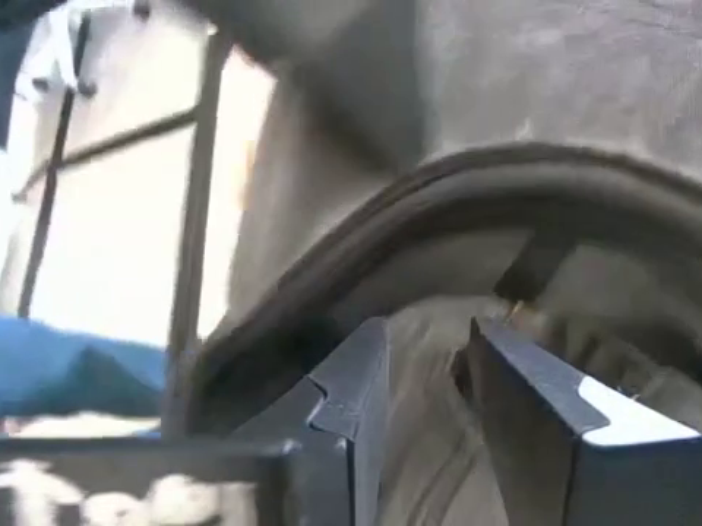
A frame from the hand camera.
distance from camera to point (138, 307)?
Around 158.0 cm
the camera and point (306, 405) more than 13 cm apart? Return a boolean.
False
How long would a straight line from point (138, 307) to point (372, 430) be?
Around 165.5 cm
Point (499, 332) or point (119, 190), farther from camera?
Point (119, 190)
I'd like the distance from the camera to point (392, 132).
Around 9.0 cm
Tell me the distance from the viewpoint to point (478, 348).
Around 9.6 cm
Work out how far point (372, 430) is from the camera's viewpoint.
Around 7.4 cm
